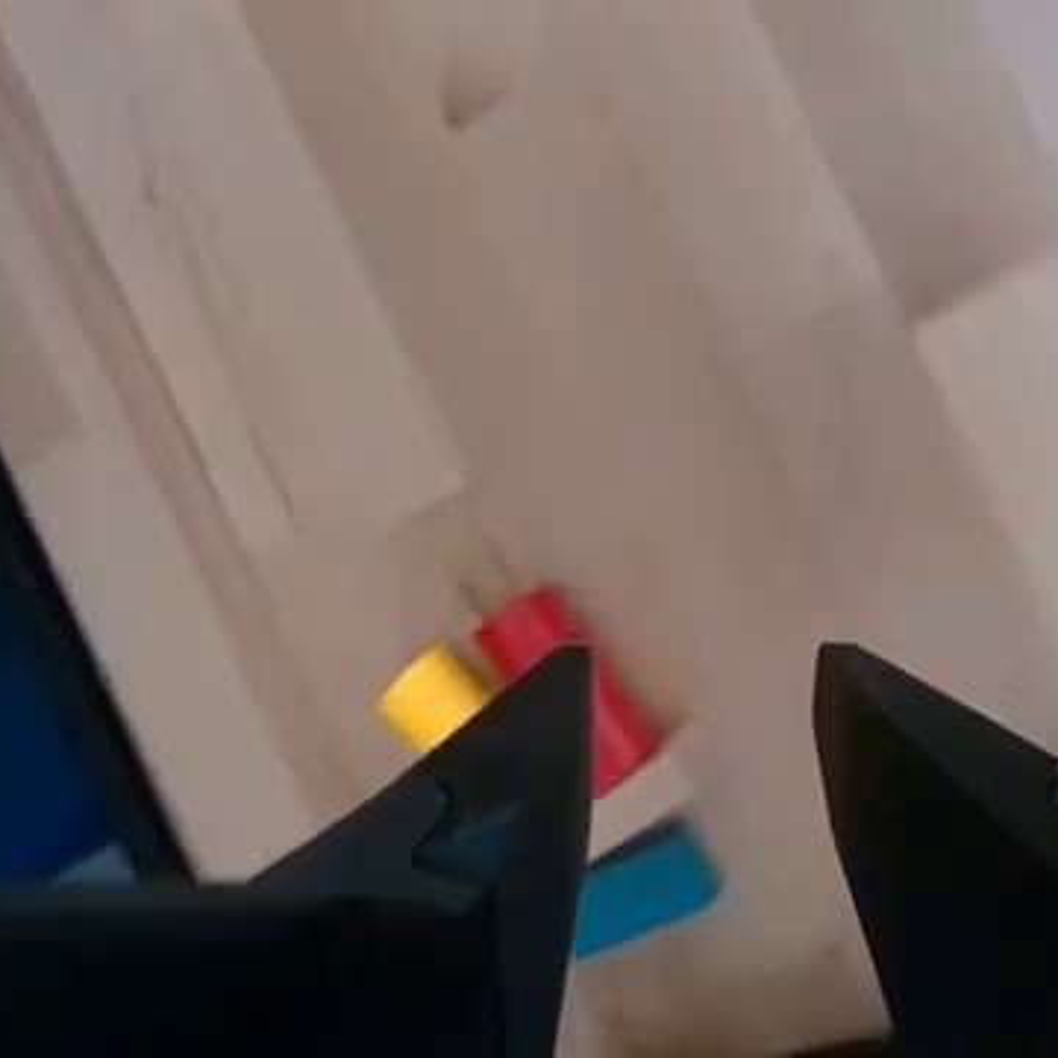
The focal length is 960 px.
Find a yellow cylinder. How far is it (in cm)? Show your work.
Position in the image: (436, 695)
Opposite edges: (398, 728), (466, 667)
Apparent size = √((466 − 398)² + (728 − 667)²) = 91 px
Actual size ≈ 2.7 cm
Depth = focal length × actual size ÷ apparent size = 960 × 2.7 ÷ 91 = 28.5 cm
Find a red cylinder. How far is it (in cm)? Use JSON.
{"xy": [536, 627], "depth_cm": 28.0}
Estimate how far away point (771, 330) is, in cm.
26.3
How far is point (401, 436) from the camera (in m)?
0.310
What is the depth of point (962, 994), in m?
0.078
